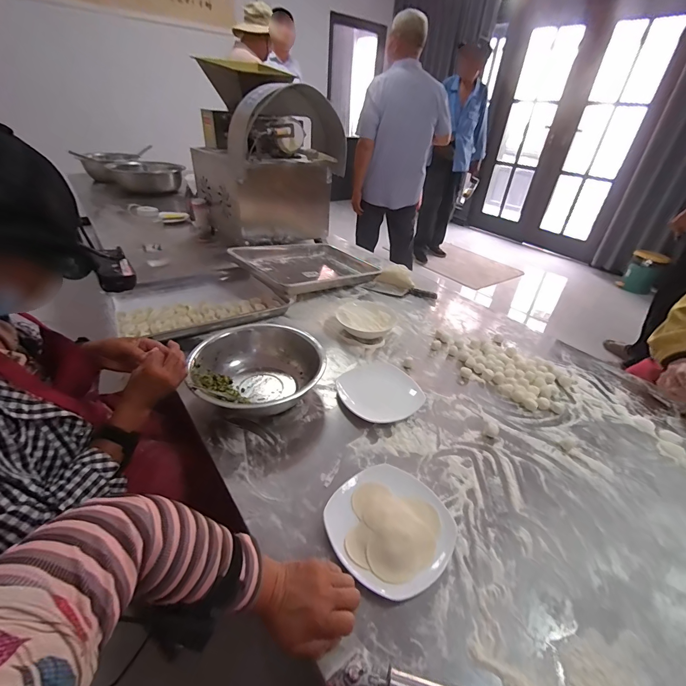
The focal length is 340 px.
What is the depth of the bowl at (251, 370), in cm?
76.6
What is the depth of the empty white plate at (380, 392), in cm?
78.6
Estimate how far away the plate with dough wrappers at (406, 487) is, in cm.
52.7
